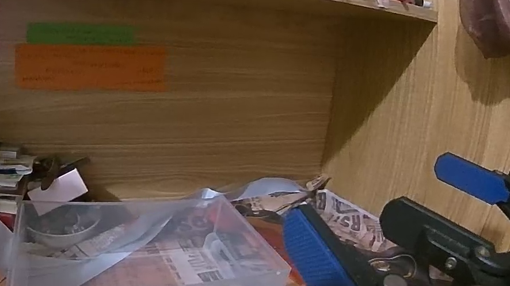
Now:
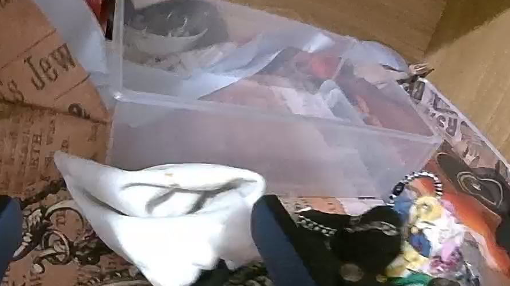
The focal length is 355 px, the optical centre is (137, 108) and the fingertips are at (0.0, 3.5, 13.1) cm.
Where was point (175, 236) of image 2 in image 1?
out of view
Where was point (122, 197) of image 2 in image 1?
out of view
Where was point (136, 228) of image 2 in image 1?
out of view
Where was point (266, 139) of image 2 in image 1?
out of view
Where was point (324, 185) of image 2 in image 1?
out of view
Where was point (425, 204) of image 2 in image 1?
out of view
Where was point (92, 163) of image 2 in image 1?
out of view
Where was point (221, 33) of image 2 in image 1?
[114, 217]
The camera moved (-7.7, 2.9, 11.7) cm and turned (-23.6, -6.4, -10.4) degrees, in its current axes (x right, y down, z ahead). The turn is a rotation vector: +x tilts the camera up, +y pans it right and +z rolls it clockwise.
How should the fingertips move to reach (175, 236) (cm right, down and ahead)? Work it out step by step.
In image 1: out of view, so can't triangulate
Estimated depth ≈ 14.6 cm
Right of the camera ≈ 1.7 cm
Down from the camera ≈ 5.6 cm
From the fingertips = (right, down, depth) − fingertips = (1.7, 5.6, 14.6) − (0.0, 3.5, 13.1) = (1.7, 2.1, 1.5) cm
If I closed now, would that point be between the fingertips? no
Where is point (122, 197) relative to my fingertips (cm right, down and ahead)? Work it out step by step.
In image 1: out of view, so can't triangulate
Estimated depth ≈ 16.5 cm
Right of the camera ≈ -0.7 cm
Down from the camera ≈ 4.3 cm
From the fingertips = (right, down, depth) − fingertips = (-0.7, 4.3, 16.5) − (0.0, 3.5, 13.1) = (-0.7, 0.8, 3.4) cm
If I closed now, would that point be between the fingertips? no
